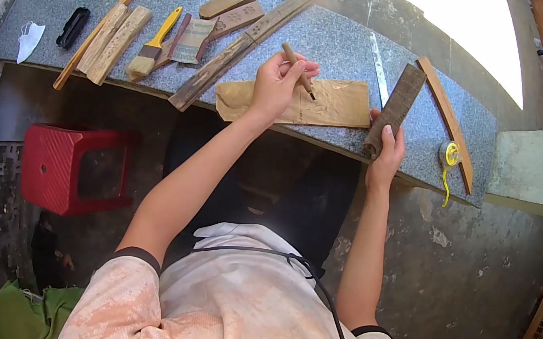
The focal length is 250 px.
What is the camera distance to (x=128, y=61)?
44.0 centimetres

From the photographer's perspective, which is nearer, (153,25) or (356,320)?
(356,320)

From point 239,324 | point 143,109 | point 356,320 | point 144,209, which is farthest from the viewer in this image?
point 143,109

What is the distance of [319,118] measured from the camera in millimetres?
485

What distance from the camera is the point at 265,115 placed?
390 millimetres

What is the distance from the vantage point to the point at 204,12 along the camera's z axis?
0.434m

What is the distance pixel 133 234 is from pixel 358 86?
19.95 inches

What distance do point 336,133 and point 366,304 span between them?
349mm

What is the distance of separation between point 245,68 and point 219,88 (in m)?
0.070

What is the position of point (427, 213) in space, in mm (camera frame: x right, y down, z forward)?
(996, 272, 1345)

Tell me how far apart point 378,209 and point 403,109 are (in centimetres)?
19.6

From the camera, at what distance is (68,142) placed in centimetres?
58.8

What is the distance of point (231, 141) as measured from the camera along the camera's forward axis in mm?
387

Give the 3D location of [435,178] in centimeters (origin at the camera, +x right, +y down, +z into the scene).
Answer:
(42.8, 2.2, 54.9)

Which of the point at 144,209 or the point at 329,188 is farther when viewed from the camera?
the point at 329,188

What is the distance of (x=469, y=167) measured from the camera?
55.4 cm

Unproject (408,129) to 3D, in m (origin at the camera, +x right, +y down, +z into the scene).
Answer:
(0.328, -0.095, 0.530)

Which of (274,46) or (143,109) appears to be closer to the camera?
(274,46)

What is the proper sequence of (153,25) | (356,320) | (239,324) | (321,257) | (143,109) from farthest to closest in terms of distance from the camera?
(143,109)
(321,257)
(153,25)
(356,320)
(239,324)

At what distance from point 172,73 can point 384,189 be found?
1.585 feet

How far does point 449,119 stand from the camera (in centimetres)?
53.7

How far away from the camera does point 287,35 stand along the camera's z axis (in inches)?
18.93

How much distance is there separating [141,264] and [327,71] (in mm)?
489
